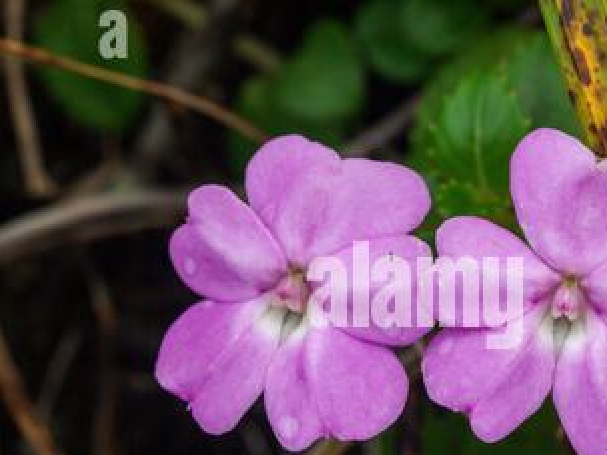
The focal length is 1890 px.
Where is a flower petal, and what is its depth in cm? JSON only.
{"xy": [592, 198], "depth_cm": 23.7}
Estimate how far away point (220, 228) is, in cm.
24.8
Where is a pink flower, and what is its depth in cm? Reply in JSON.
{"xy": [580, 298], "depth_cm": 24.6}
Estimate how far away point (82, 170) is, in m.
0.378
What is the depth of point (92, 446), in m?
0.370
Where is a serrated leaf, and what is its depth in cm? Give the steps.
Pixel: (476, 144)
Endpoints: (464, 212), (486, 74)
Span in pixels = √((486 − 464)² + (212 − 74)²) = 140 px
True span ≈ 2.1 cm
Depth = focal length × true span ÷ span in pixels = 1890 × 2.1 ÷ 140 = 28.4 cm
